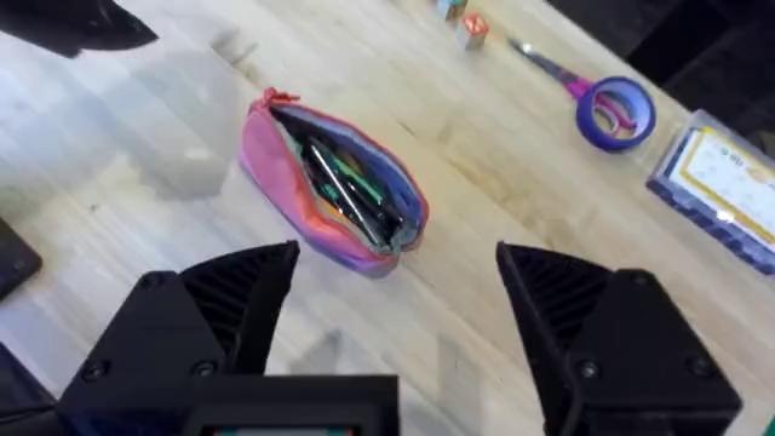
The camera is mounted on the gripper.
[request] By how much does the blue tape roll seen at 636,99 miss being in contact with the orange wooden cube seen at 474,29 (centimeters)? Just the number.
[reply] 15
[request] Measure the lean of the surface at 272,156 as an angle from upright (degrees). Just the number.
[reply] 25
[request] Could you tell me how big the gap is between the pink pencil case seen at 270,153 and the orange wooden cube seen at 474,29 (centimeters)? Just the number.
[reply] 24
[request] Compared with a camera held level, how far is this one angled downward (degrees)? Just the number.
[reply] 70
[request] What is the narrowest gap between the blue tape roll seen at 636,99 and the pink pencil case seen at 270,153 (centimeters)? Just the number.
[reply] 27
